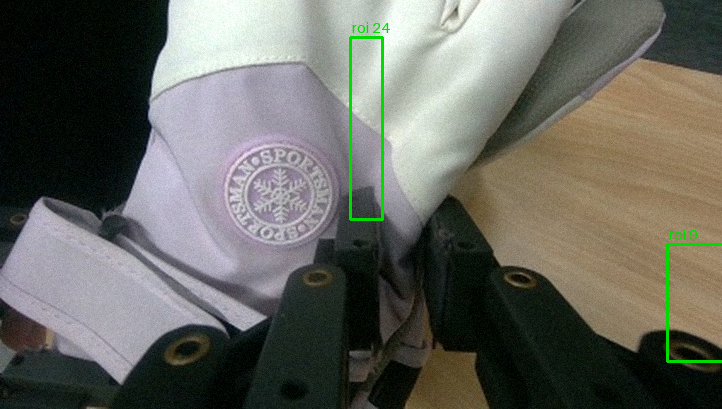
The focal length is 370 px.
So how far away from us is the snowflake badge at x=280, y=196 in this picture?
92 millimeters
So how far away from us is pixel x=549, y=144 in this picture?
317 millimeters
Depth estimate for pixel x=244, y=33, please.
83 millimeters
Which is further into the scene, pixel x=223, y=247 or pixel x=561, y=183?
Pixel x=561, y=183
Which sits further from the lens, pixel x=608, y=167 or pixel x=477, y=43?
Pixel x=608, y=167
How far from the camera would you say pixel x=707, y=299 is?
228 millimeters
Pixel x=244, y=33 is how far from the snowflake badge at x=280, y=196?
38 millimeters
